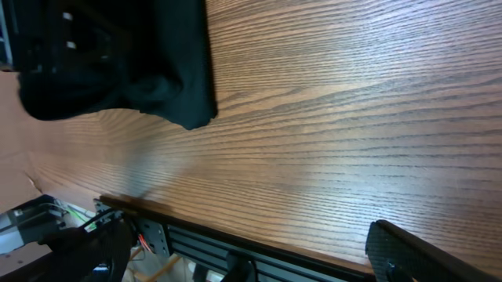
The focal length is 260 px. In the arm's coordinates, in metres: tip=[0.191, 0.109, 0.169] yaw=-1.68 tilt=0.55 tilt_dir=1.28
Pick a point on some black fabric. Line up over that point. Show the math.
Black fabric: pixel (154, 81)
Going straight down, the gripper lands at: (347, 123)
Error right in the image ≈ -0.231 m
Error up in the image ≈ 0.028 m
Image right, in the arm's axes = (cos(yaw), sin(yaw)) = (cos(-1.68), sin(-1.68)) = (-0.109, -0.994)
Image up, in the arm's axes = (-sin(yaw), cos(yaw)) = (0.994, -0.109)
Move = error right * image right + error up * image up = -0.231 * (-0.109, -0.994) + 0.028 * (0.994, -0.109) = (0.053, 0.227) m
Target = tip + move = (0.191, 0.109) + (0.053, 0.227) = (0.244, 0.336) m
Length of the move = sqrt(0.053^2 + 0.227^2) = 0.233 m
Lined up to begin with (within 0.02 m)? 0.233 >= 0.02, so no
